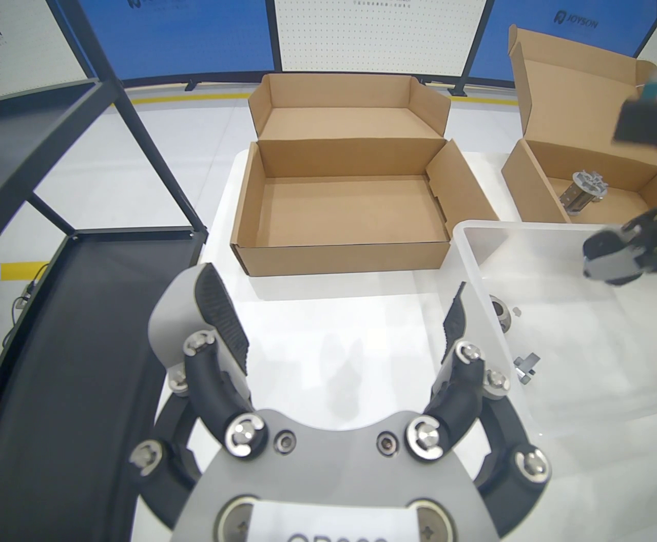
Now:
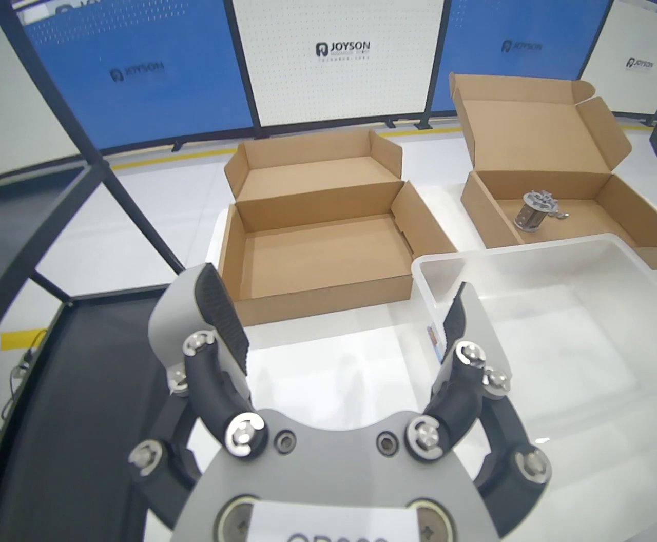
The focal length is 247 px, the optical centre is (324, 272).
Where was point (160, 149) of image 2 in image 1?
[175, 87]
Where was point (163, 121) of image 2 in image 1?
[178, 56]
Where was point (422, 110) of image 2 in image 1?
[459, 74]
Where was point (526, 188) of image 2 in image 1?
[574, 167]
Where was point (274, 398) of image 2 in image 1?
[284, 355]
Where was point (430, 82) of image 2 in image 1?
[474, 43]
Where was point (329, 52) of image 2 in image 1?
out of view
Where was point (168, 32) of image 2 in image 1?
out of view
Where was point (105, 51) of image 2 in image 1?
out of view
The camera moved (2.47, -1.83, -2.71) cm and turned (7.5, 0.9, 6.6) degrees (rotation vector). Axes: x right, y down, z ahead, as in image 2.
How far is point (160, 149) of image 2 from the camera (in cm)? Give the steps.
Match in image 1: (175, 87)
Lens distortion: too large to triangulate
Estimated depth ≈ 188.6 cm
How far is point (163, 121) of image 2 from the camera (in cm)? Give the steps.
Match in image 1: (178, 56)
Lens distortion: too large to triangulate
Estimated depth ≈ 162.9 cm
